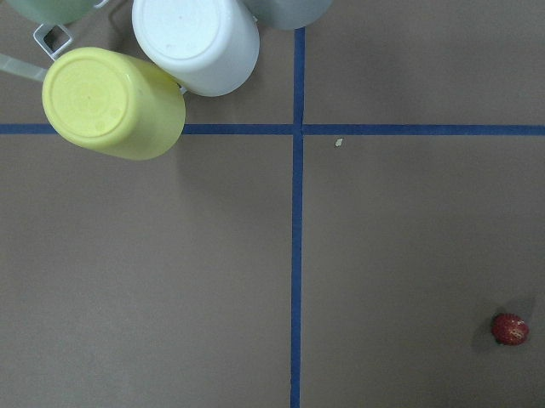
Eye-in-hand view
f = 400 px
Prompt: camera to the spot at pixel [150, 95] distance pls
Give it in meters. Digits only.
Response: 0.240

Prompt: camera to the spot at pixel [179, 118] distance pls
Give it in meters. Digits only.
Response: 0.292

Prompt: camera to the spot at pixel [226, 112] distance pls
Give it in meters. Digits only.
Response: 0.377

Prompt: camera to the spot at pixel [167, 359] distance pls
Give it in meters. Digits only.
Response: 0.412

Prompt: camera to the spot at pixel [19, 184] distance pls
Give it in meters. Digits only.
Response: 0.391

Prompt: camera to the spot at pixel [536, 30] distance pls
Give it in meters. Digits only.
Response: 0.359

Prompt: the depth at the spot at pixel [98, 343], in meters? Digits only.
Response: 0.412

